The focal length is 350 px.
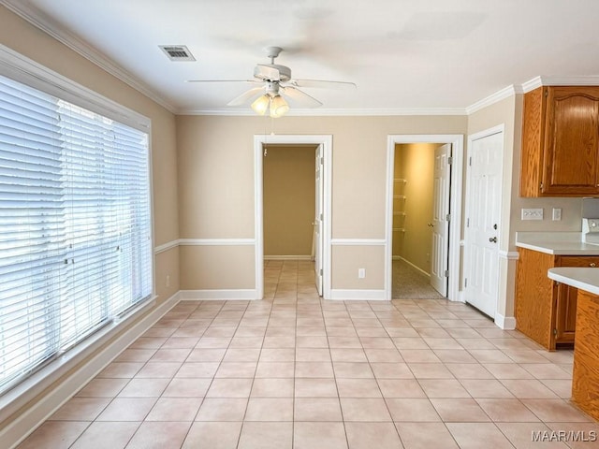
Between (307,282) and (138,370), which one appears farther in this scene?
(307,282)

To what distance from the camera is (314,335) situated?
3453 millimetres

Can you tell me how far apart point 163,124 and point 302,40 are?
228 cm

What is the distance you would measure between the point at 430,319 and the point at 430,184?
99.9 inches

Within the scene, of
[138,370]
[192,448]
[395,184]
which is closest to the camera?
[192,448]

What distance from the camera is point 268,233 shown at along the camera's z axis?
7.55m

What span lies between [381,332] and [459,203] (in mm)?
2036

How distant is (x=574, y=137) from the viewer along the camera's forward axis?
3.24 metres

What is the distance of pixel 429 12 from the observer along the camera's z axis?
2.06 metres

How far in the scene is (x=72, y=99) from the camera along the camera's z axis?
2.41 metres

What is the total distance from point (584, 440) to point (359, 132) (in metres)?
3.56

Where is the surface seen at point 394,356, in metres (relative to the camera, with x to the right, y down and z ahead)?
(0.81, 1.12, 2.99)

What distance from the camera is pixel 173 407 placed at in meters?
2.28

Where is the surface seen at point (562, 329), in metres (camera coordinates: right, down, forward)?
(2.28, 0.91, 3.04)

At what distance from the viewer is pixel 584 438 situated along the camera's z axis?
1986 mm

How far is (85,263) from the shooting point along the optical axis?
2.60 meters

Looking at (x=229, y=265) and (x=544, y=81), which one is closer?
(x=544, y=81)

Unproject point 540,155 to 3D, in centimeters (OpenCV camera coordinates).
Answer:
(223, -64, 326)

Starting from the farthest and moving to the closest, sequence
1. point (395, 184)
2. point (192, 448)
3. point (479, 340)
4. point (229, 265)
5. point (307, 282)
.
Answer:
point (395, 184) > point (307, 282) > point (229, 265) > point (479, 340) > point (192, 448)

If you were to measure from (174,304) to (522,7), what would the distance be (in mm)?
4342

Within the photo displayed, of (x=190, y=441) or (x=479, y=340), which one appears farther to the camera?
(x=479, y=340)

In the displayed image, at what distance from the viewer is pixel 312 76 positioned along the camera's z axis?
3178mm

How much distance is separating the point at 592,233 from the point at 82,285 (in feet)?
14.8
